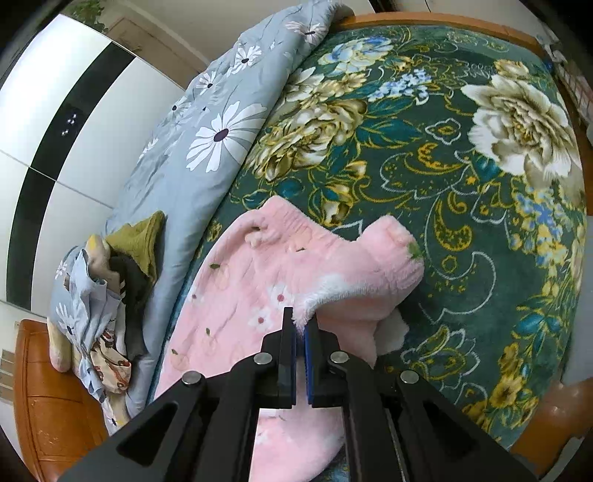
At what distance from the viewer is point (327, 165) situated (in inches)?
12.12

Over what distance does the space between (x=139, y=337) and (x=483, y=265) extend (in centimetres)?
60.1

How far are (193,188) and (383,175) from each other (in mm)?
353

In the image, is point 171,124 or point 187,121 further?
point 171,124

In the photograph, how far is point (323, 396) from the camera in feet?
0.21

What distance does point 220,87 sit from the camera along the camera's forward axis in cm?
54.9

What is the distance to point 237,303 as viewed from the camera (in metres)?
0.30

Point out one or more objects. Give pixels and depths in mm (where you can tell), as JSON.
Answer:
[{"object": "grey daisy-print quilt", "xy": [208, 126], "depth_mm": 466}, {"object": "white wardrobe", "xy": [74, 111]}, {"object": "green floral blanket", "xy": [445, 156], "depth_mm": 214}]

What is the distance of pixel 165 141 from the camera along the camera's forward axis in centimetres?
72.6

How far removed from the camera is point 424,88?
24.9cm

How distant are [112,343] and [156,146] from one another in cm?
83.1

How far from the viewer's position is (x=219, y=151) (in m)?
0.41

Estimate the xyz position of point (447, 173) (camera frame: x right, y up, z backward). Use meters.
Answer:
(0.175, 0.092, -0.209)

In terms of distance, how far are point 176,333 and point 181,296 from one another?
8.3cm

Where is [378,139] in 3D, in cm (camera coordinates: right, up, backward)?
(11.4, 15.8, -27.2)

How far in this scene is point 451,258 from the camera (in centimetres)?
18.9

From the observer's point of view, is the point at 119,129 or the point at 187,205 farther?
the point at 119,129

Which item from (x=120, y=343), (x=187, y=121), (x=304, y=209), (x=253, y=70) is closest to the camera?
(x=304, y=209)
